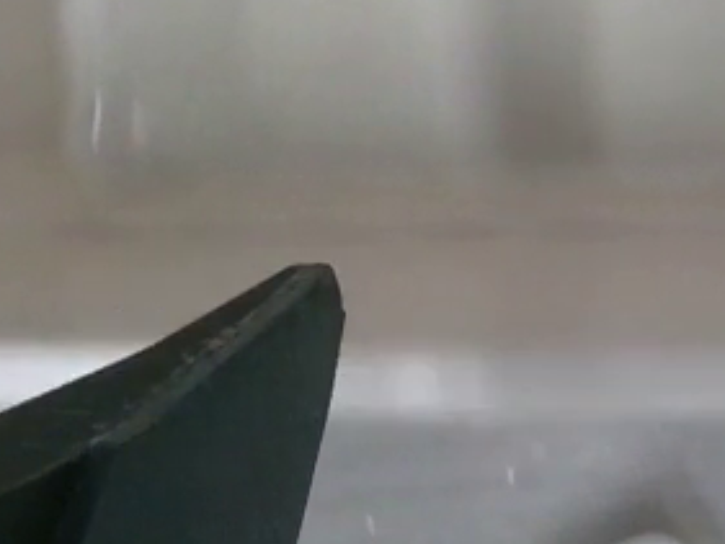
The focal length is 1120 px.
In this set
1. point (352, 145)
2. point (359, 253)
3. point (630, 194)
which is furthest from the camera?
point (352, 145)

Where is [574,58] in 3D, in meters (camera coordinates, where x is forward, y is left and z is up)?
(0.309, -0.059, 0.060)

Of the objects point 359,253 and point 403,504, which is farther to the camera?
point 403,504

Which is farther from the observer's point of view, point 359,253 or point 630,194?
point 630,194

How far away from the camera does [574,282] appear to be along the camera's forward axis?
23.0cm

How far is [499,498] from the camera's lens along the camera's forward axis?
0.34 meters

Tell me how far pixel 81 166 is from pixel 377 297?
15.1cm

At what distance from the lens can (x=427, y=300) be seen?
8.74 inches

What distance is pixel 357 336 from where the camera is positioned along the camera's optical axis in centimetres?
19.2

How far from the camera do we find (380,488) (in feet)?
1.14

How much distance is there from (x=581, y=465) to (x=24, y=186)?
0.566ft

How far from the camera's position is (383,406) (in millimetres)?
188

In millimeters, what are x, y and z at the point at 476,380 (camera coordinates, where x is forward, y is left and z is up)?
(182, -19, -17)

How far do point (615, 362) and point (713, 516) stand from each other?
16.7cm

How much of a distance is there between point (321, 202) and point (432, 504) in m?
0.10

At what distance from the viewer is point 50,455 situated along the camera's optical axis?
94mm

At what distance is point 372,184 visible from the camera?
33.0 centimetres

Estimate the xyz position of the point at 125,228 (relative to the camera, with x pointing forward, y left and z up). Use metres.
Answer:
(0.326, 0.062, 0.013)

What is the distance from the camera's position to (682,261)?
0.24 meters

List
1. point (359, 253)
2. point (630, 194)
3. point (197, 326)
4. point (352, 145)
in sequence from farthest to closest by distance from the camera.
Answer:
point (352, 145) → point (630, 194) → point (359, 253) → point (197, 326)
